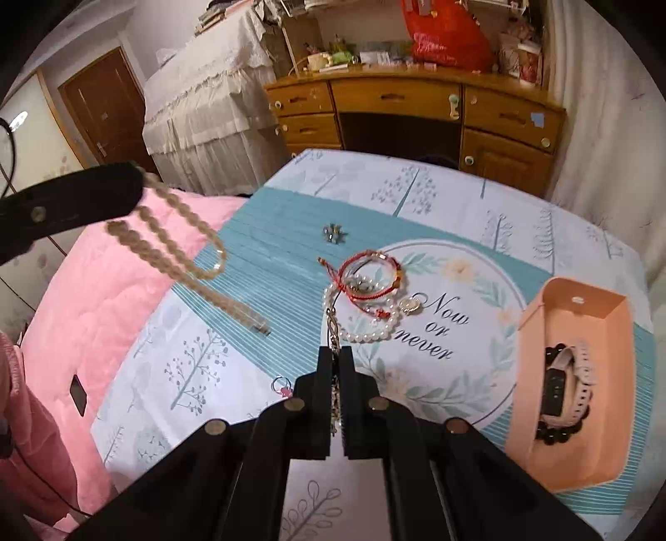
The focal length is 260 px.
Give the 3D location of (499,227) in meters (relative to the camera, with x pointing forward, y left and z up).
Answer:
(0.258, -0.202, 0.072)

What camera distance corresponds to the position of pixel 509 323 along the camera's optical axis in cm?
19.6

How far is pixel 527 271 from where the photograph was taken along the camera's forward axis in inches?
8.62

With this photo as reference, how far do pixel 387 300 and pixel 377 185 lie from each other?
0.189 metres

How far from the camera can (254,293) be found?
0.279 metres

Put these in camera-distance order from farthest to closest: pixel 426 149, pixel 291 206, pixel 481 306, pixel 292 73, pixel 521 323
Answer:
1. pixel 292 73
2. pixel 426 149
3. pixel 291 206
4. pixel 481 306
5. pixel 521 323

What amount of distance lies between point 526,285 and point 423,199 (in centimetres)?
17.1

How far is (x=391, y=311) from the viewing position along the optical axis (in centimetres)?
23.2

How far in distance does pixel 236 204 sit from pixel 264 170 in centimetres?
70.4

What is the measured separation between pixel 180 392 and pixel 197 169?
164.7 cm

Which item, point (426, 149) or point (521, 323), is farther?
point (426, 149)

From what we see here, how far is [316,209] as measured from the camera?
338 mm

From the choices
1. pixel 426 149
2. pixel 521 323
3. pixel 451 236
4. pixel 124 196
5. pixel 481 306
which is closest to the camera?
pixel 124 196

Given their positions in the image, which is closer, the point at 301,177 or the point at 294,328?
the point at 294,328

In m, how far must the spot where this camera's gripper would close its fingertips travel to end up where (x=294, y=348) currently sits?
0.112

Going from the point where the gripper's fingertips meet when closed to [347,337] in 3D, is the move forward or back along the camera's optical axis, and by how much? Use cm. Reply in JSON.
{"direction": "forward", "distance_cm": 9.7}

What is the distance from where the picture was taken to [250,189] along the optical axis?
140.0 cm

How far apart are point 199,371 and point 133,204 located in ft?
0.741

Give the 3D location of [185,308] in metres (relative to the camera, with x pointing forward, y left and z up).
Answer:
(0.291, 0.194, -0.029)

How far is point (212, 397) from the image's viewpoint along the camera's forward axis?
218 mm

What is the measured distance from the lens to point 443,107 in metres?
0.625

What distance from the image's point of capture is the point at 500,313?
20.3cm

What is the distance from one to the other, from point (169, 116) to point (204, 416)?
6.217 ft

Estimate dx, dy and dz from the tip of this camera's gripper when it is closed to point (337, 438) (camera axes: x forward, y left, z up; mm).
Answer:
(50, -2, -86)

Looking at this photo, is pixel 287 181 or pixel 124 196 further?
pixel 287 181

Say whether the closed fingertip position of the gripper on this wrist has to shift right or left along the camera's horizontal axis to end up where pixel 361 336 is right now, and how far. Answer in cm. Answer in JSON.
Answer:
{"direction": "right", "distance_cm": 2.3}

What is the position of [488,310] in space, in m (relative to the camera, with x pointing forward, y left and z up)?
(0.209, -0.146, -0.022)
